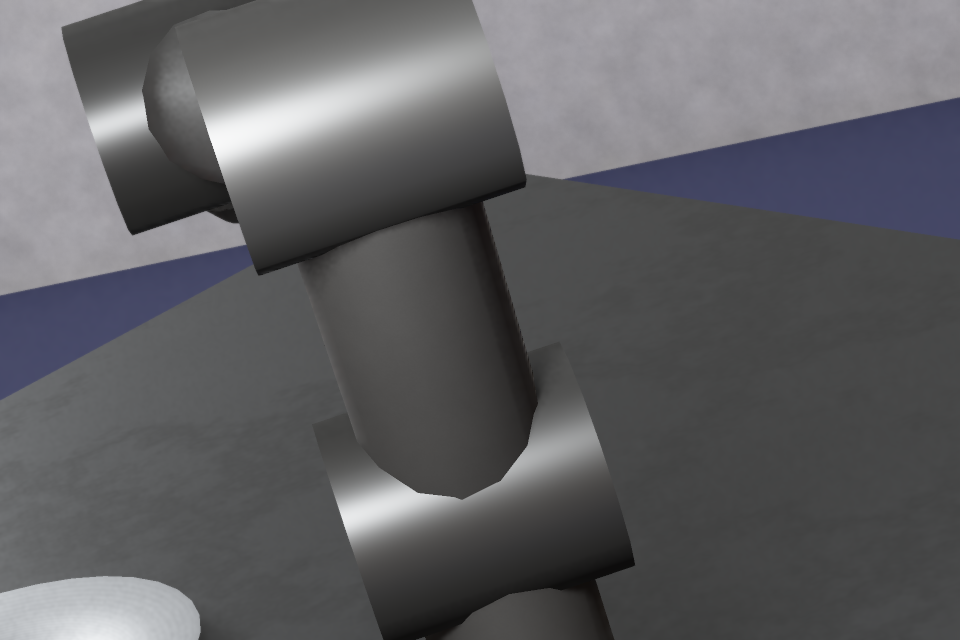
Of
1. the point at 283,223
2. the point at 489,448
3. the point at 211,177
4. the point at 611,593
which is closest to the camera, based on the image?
the point at 283,223

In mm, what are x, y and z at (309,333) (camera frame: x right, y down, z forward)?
(-102, 8, 2165)

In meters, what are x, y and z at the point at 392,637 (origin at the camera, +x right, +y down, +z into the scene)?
(-0.035, 0.126, 1.436)

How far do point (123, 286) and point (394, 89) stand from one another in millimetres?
3440

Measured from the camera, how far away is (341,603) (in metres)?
1.80

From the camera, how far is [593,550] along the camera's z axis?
4.684 ft

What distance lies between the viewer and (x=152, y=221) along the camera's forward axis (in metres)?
1.59

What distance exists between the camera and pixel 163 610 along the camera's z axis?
182.0 centimetres

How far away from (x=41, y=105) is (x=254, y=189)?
3.44 meters

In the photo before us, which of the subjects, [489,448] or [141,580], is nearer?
[489,448]

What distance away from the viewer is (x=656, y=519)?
1.78 m

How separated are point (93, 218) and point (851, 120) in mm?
1007

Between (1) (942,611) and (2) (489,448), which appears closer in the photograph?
(2) (489,448)

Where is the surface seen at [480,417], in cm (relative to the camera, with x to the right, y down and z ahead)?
(0.0, 3.7, 139.2)

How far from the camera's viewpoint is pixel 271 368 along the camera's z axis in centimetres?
213.0

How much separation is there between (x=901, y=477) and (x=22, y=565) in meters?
0.50

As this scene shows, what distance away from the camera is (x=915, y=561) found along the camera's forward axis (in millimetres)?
1657

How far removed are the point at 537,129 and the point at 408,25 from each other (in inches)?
128.88

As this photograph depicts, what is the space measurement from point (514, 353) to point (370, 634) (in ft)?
1.27

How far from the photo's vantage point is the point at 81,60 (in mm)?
1562

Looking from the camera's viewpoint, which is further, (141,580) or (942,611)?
(141,580)

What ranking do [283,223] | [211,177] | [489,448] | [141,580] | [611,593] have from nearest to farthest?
[283,223] < [489,448] < [211,177] < [611,593] < [141,580]

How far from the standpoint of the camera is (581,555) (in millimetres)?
1428
